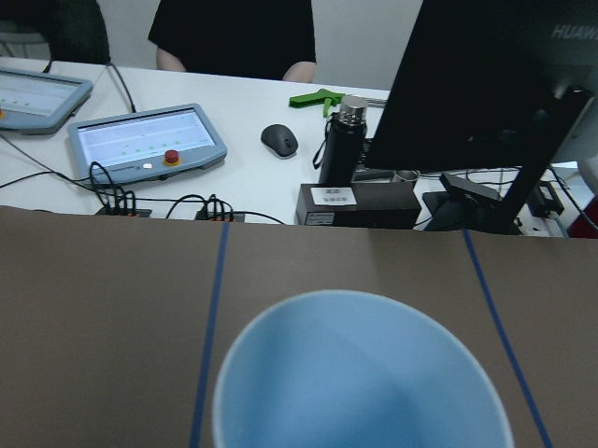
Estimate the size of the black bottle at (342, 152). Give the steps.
Actual size ≈ 16.6 cm
Opposite edges: (336, 186), (354, 96)
Size in pixels = √((354 − 336)² + (186 − 96)²) = 92 px
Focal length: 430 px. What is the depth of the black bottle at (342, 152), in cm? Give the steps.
Distance from the camera = focal length × actual size ÷ size in pixels = 430 × 16.6 ÷ 92 = 77.6 cm
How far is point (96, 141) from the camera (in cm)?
87.8
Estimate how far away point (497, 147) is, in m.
0.75
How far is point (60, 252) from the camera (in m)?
0.59
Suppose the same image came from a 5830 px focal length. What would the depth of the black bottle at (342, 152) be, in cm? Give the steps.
Distance from the camera = focal length × actual size ÷ size in pixels = 5830 × 16.6 ÷ 92 = 1051.9 cm
